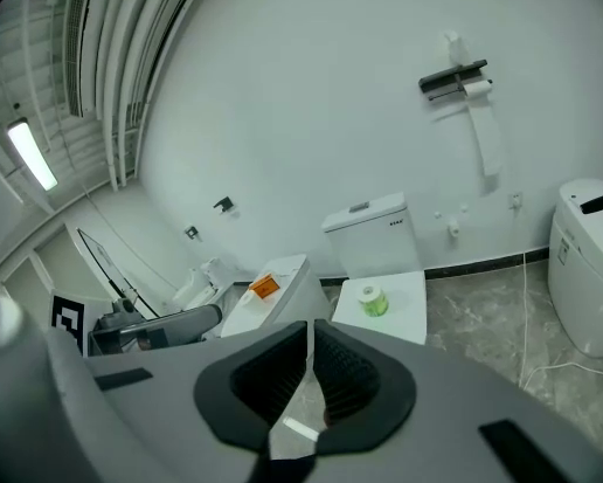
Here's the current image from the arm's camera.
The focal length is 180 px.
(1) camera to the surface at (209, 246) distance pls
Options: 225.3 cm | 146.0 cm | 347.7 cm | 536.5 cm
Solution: 225.3 cm
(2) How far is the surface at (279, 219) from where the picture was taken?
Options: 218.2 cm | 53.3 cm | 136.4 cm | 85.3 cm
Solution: 136.4 cm
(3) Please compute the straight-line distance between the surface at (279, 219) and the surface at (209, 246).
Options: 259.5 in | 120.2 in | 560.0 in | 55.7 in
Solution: 55.7 in
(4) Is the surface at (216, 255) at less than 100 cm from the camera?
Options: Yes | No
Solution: No
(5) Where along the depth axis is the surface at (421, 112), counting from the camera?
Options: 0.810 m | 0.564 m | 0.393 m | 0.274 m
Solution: 0.564 m
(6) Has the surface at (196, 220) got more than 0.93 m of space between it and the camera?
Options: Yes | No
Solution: Yes
